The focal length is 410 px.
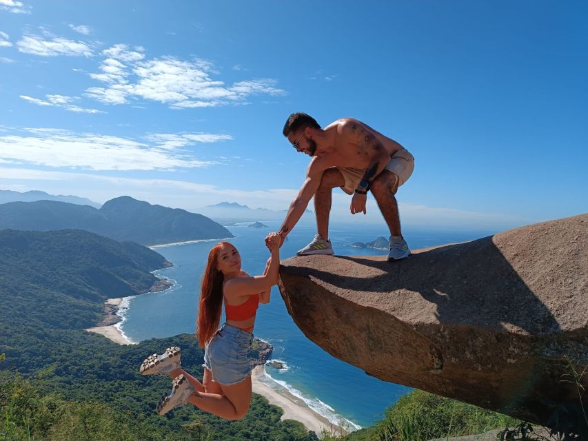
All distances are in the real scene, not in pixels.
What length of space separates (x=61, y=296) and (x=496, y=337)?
292 ft

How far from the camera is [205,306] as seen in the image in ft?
13.1

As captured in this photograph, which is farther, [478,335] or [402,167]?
[402,167]

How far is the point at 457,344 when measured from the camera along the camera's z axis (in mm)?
3357

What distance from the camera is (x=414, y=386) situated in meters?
4.09

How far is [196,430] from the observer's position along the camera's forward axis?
790 inches

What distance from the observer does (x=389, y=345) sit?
3.78 m

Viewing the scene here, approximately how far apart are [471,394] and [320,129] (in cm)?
299

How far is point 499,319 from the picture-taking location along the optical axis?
3.21 m

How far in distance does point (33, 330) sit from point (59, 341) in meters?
5.25

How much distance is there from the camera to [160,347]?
146ft

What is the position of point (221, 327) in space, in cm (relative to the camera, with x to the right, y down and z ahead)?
(-70, 104, 394)

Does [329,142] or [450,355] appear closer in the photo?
[450,355]

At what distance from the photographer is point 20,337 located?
54.0 m

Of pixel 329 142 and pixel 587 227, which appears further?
pixel 329 142

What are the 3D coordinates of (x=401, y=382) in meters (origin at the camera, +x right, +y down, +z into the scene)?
(1.09, 1.64, 4.12)

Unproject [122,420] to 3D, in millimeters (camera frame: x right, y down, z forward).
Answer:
(-9068, 10579, 21438)

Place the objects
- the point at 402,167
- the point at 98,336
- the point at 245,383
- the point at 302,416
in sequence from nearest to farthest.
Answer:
the point at 245,383, the point at 402,167, the point at 302,416, the point at 98,336

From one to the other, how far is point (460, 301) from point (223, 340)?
2.13 m

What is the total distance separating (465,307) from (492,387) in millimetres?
725

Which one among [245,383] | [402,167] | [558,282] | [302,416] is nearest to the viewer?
[558,282]

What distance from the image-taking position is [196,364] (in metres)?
42.9

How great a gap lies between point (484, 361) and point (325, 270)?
72.0 inches
